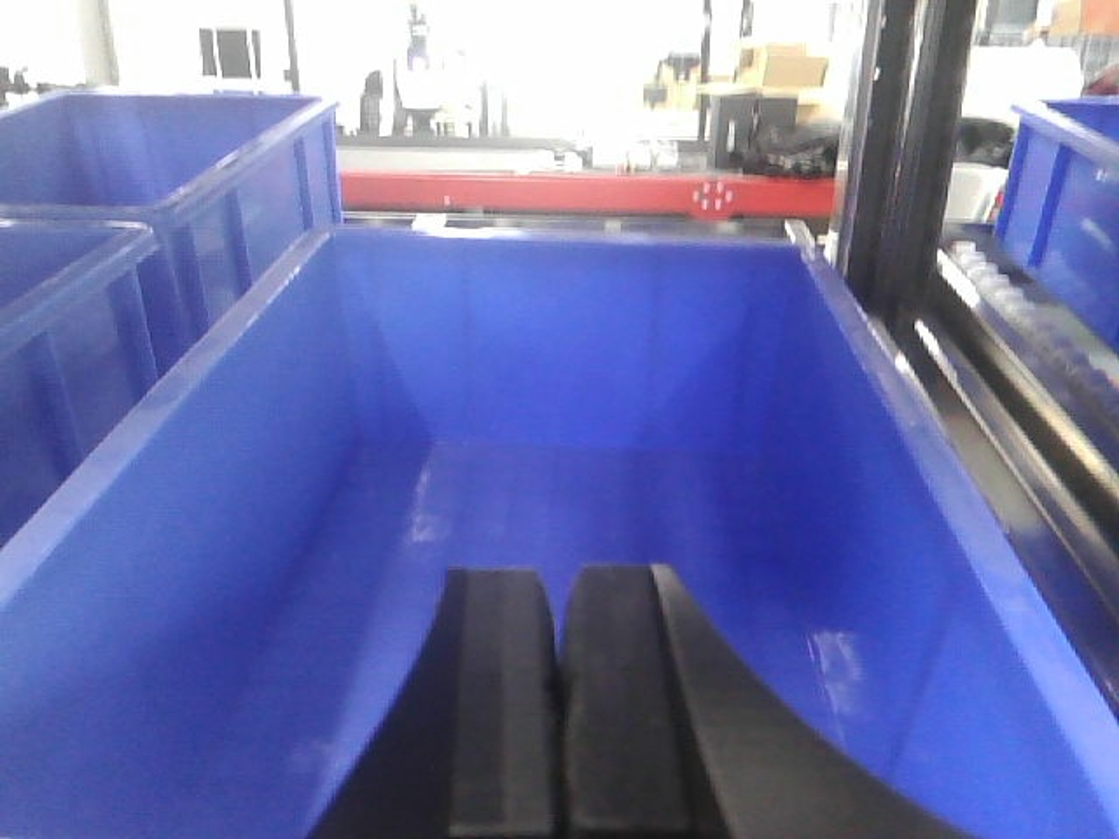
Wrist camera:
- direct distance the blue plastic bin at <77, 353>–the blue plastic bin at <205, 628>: 21.5 cm
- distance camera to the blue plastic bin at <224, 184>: 72.2 cm
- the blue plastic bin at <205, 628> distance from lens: 41.9 cm
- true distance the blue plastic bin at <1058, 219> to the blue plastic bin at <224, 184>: 84.1 cm
